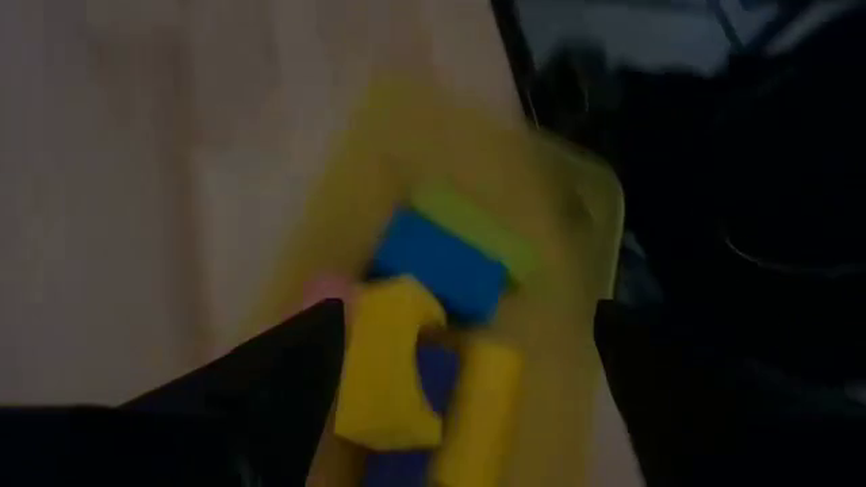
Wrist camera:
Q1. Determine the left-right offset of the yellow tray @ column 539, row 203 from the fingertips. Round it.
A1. 5 cm to the right.

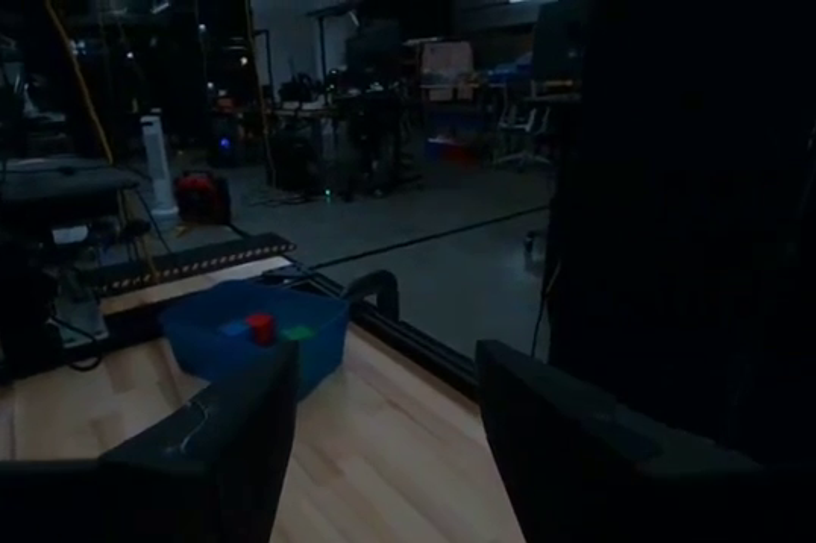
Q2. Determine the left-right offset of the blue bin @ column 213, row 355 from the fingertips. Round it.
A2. 15 cm to the left.

